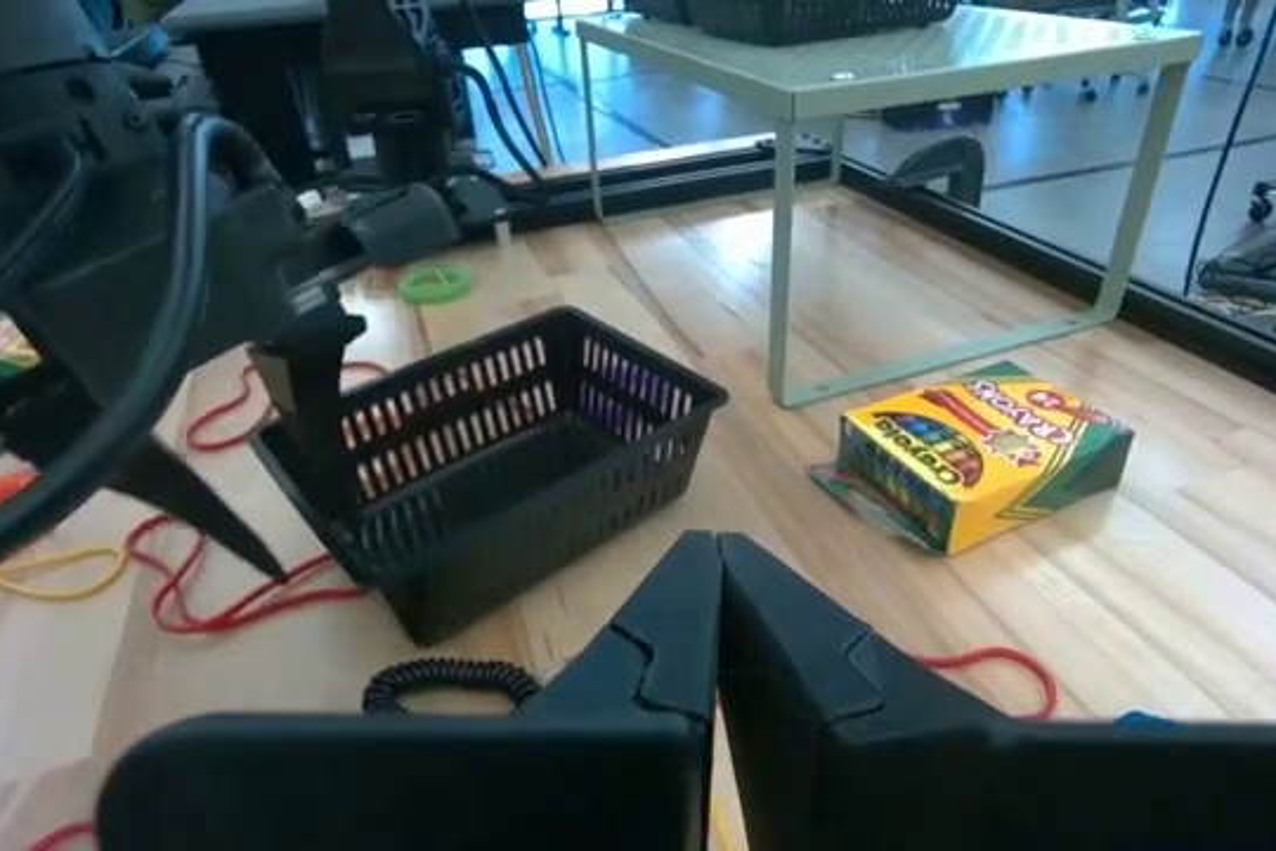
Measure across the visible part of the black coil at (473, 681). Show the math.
True span: about 5.5 cm
Opposite edges: (366, 688), (533, 678)
Span in the image = sqrt((533 - 366)^2 + (688 - 678)^2) = 167 px
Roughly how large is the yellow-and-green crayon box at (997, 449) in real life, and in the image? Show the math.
True span: about 10.4 cm
Opposite edges: (880, 489), (1107, 413)
Span in the image = sqrt((1107 - 880)^2 + (489 - 413)^2) = 239 px
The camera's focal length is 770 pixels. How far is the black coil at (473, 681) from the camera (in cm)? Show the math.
Distance from the camera = focal length * true span / span in the image = 770 * 5.5 / 167 = 25.4 cm
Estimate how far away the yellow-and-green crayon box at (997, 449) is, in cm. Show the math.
Distance from the camera = focal length * true span / span in the image = 770 * 10.4 / 239 = 33.5 cm
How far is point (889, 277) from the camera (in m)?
0.52
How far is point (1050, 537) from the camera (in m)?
0.30
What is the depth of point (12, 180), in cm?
18.4
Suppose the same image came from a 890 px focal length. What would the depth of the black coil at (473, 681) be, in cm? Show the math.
Distance from the camera = focal length * true span / span in the image = 890 * 5.5 / 167 = 29.3 cm
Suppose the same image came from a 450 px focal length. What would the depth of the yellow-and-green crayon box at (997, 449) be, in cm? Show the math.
Distance from the camera = focal length * true span / span in the image = 450 * 10.4 / 239 = 19.6 cm
